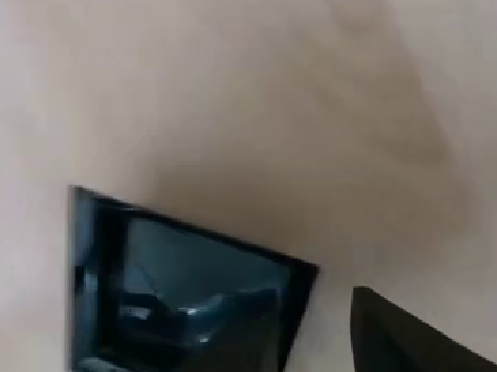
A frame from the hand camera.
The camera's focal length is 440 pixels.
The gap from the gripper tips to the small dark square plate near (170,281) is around 4.2 cm.
